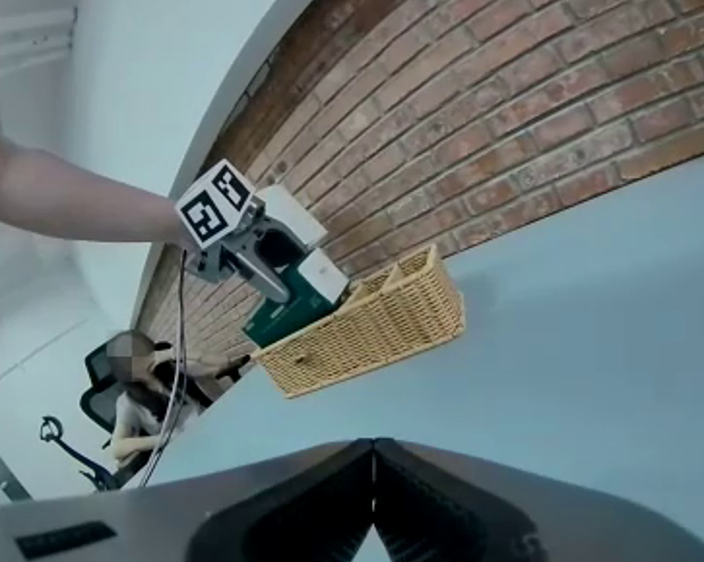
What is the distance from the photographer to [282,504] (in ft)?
0.193

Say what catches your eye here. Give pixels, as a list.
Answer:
- blue table [687,357]

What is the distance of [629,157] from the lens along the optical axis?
0.380 meters

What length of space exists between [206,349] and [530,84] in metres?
2.090

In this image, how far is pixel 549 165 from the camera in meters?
0.471

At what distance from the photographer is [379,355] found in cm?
35.7

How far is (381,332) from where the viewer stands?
0.344 m

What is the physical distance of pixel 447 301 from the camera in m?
0.314

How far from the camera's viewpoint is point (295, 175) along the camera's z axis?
821 mm

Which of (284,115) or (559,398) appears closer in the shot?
(559,398)

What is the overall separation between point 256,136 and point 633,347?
966mm

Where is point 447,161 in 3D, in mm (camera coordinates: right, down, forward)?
(196, -254, 582)

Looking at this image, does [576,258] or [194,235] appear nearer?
[576,258]

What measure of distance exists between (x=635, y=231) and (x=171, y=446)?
940 mm

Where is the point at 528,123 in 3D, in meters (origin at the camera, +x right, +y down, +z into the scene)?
(0.320, -0.301, 0.462)

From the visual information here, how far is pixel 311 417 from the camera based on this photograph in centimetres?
34.8

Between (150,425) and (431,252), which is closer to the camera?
(431,252)

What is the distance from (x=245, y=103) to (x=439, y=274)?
2.709 feet
